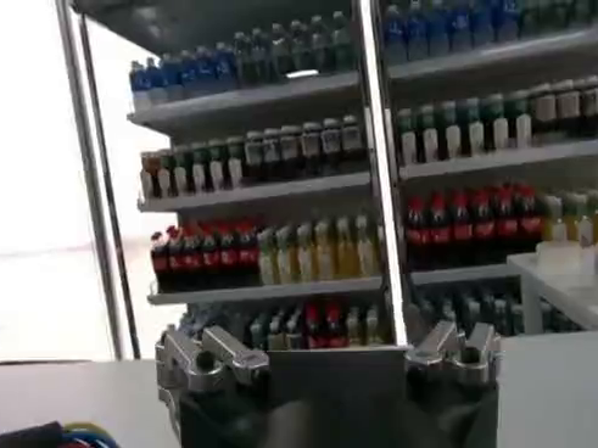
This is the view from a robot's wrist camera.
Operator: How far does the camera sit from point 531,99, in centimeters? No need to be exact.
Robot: About 127 centimeters.
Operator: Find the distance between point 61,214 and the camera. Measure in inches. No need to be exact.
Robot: About 94 inches.
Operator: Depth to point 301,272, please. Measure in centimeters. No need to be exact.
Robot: About 143 centimeters.
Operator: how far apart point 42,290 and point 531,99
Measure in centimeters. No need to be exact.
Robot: About 273 centimeters.
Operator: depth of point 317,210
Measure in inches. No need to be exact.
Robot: About 69 inches.
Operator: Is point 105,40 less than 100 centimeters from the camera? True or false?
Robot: False.
